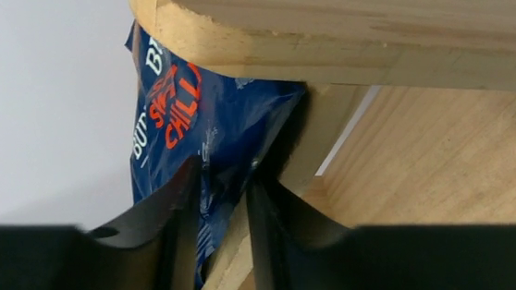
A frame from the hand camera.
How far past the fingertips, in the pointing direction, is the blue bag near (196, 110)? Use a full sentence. For the fingertips to be even with the blue bag near (196, 110), the arm must advance 0.020 m.
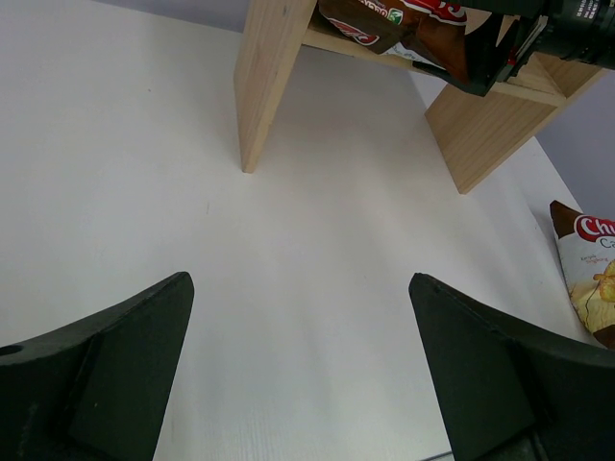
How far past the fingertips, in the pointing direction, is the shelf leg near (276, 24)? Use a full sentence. For the fingertips to be even with the shelf leg near (276, 24), the arm must advance 0.338 m.
